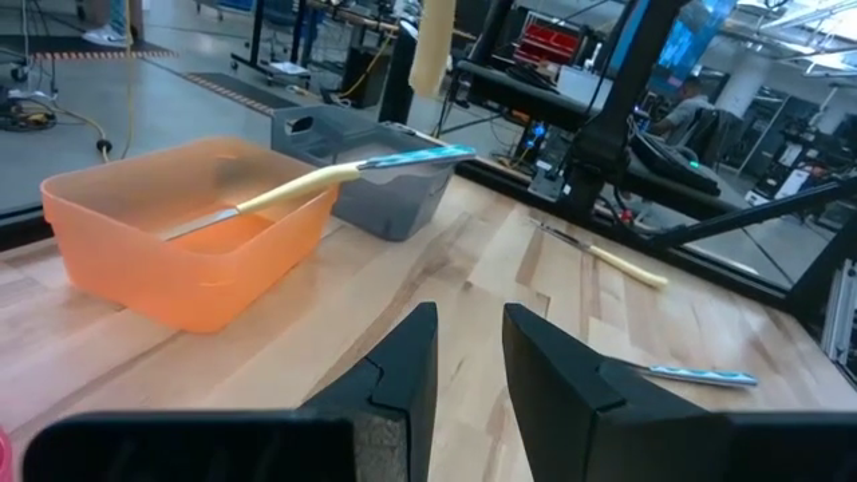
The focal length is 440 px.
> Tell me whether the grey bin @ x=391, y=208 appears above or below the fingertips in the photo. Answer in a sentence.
In the photo, the grey bin @ x=391, y=208 is above the fingertips.
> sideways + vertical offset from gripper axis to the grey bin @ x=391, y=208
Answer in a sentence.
Aligning the claw with the grey bin @ x=391, y=208 in the gripper's frame takes 5.4 cm left and 6.4 cm down.
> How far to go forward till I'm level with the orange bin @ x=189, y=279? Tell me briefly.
About 13.3 cm, forward only.
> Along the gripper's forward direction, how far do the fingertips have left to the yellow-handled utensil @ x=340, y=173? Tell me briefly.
28.9 cm along the approach axis.
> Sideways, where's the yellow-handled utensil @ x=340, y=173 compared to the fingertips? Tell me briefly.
Estimate: 9.3 cm left.
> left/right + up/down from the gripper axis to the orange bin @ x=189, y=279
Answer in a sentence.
It's 15.2 cm left and 4.9 cm down in the gripper's frame.
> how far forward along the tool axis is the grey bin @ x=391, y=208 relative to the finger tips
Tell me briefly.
34.7 cm from the fingertips.
